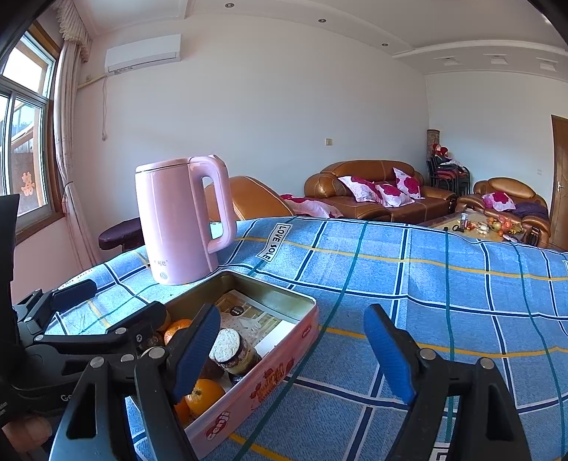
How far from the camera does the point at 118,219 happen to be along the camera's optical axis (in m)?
1.83

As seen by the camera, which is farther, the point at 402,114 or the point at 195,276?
the point at 402,114

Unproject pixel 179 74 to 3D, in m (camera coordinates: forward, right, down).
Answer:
(1.736, -1.068, -1.601)

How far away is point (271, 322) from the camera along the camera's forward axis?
0.26 meters

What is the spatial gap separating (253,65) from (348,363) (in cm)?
272.8

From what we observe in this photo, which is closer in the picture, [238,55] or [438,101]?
[238,55]

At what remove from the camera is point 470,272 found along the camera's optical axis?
26.2cm

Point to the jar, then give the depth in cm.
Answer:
[232,350], 15.7 cm

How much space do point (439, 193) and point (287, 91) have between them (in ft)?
8.18

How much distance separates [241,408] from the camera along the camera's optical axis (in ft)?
0.44

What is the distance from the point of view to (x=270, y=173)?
7.995 feet

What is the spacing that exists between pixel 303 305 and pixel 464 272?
26.1cm

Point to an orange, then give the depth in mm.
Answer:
(205, 396), 132 mm

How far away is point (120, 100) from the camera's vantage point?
1535 millimetres

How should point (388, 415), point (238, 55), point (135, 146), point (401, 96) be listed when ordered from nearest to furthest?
point (388, 415) → point (135, 146) → point (238, 55) → point (401, 96)

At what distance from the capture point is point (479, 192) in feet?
8.31

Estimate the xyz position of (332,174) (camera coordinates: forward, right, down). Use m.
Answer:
(2.492, 0.544, -0.635)

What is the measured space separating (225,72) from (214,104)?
409mm

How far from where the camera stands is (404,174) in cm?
277.6
